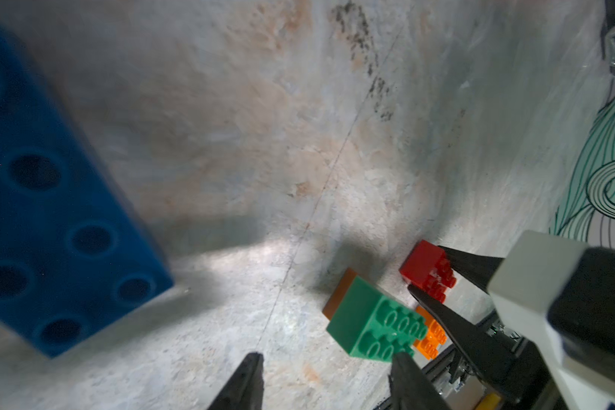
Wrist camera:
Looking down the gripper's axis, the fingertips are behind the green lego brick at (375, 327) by 2.9 centimetres.
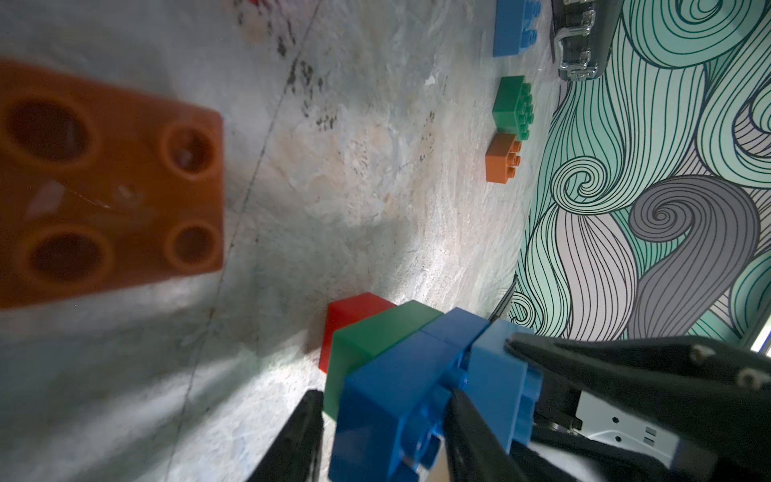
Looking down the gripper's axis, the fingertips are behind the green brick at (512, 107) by 20.4 centimetres.
